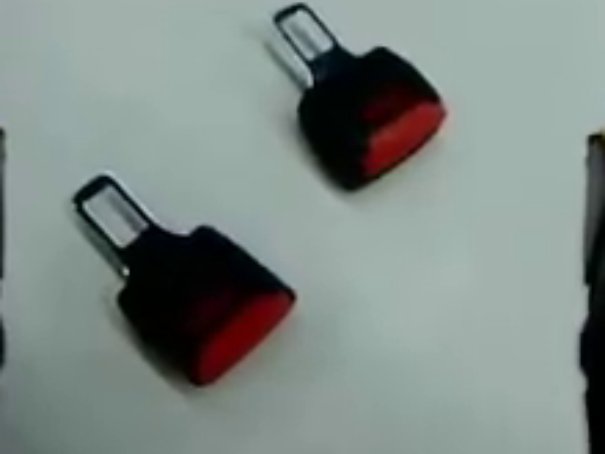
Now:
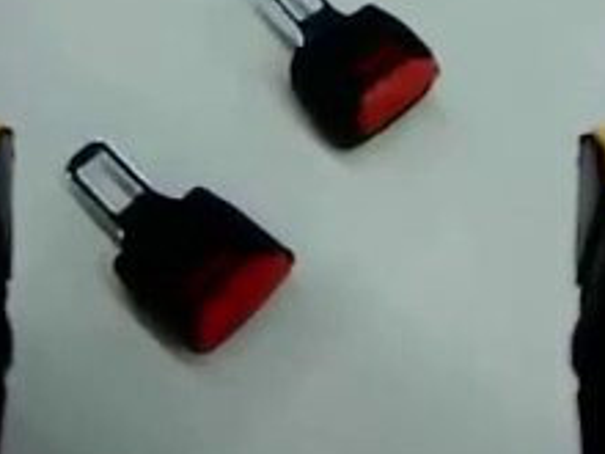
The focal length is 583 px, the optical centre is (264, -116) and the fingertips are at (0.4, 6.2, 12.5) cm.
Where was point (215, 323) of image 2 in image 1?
[216, 357]
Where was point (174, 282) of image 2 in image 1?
[177, 317]
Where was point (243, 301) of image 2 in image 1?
[244, 337]
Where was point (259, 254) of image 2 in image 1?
[262, 293]
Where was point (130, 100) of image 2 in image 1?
[138, 129]
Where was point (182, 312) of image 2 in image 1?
[184, 346]
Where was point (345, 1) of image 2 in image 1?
[355, 42]
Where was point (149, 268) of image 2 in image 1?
[153, 303]
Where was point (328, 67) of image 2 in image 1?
[336, 108]
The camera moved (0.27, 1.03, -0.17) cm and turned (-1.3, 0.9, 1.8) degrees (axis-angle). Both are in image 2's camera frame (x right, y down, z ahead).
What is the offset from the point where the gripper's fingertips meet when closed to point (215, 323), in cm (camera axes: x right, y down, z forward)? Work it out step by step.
In image 1: (216, 357)
Lens distortion: too large to triangulate
Depth by eye: about 14.8 cm
Right of the camera: about -1.6 cm
Down from the camera: about 14.1 cm
From the fingertips = (right, down, depth) - fingertips = (-1.6, 14.1, 14.8) - (0.4, 6.2, 12.5) = (-2.0, 7.9, 2.3) cm
Between the fingers? no
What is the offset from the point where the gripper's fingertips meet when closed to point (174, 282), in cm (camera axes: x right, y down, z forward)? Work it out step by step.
In image 1: (177, 317)
Lens distortion: too large to triangulate
Depth by eye: about 15.5 cm
Right of the camera: about -2.9 cm
Down from the camera: about 12.9 cm
From the fingertips = (right, down, depth) - fingertips = (-2.9, 12.9, 15.5) - (0.4, 6.2, 12.5) = (-3.3, 6.7, 3.0) cm
Between the fingers? no
